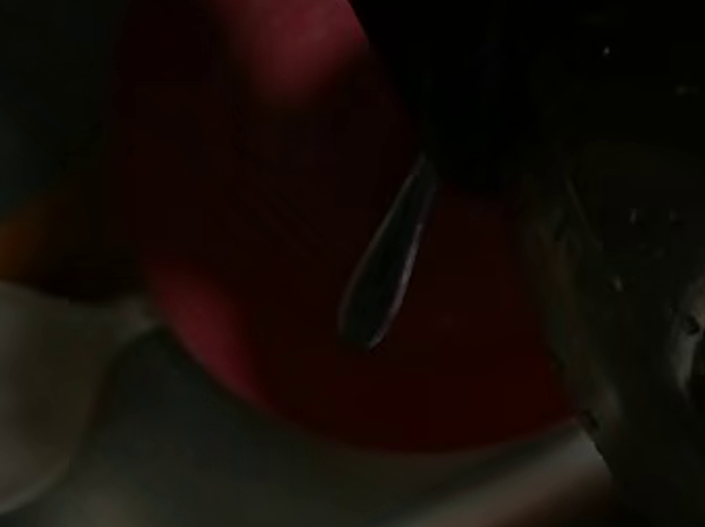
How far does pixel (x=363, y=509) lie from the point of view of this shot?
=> about 31.9 cm
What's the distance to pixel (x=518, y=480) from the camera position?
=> about 31.5 cm
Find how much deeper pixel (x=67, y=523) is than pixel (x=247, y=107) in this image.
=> about 6.3 cm
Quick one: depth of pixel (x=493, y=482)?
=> about 31.7 cm
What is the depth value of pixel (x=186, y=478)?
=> about 31.2 cm
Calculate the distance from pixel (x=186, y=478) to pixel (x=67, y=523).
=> about 4.4 cm
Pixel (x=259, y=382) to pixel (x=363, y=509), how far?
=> about 8.4 cm
